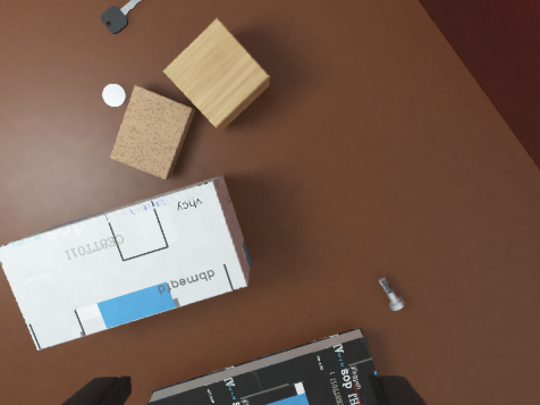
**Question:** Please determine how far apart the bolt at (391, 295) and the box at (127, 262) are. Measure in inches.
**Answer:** ~9.7 inches.

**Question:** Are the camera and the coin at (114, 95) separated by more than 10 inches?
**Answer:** Yes.

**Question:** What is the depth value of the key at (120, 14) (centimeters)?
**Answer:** ~42.8 centimeters.

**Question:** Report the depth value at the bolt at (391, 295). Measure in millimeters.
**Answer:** ~450 millimeters.

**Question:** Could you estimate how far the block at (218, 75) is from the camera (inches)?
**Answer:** ~14.9 inches.

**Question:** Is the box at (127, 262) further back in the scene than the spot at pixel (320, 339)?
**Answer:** No.

